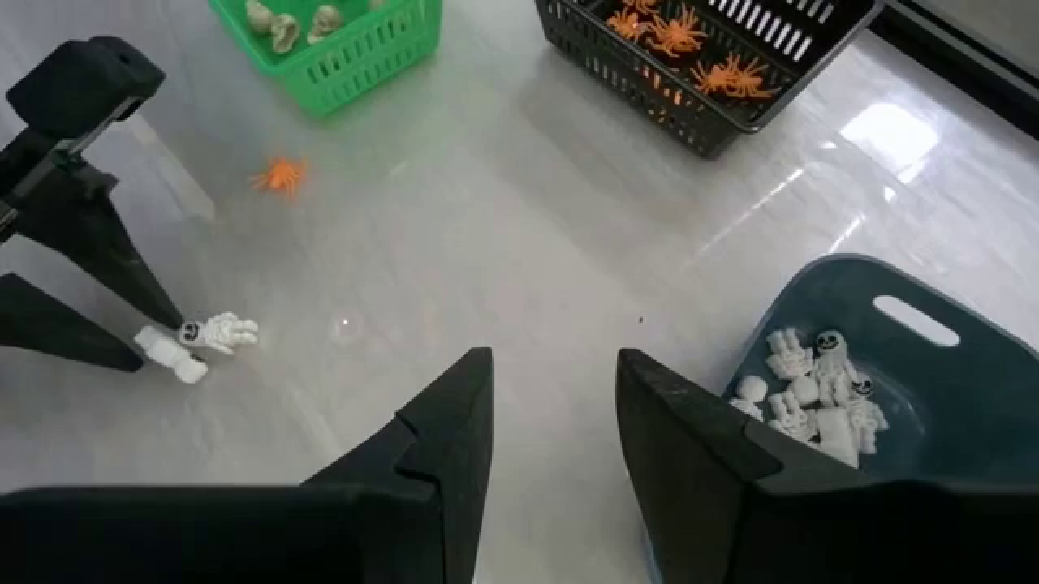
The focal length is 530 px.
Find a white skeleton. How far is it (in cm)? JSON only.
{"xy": [197, 338], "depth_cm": 25.6}
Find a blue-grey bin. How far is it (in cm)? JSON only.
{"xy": [909, 378], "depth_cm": 22.6}
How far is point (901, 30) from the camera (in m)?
0.315
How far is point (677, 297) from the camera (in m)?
0.269
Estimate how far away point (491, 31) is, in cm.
33.2
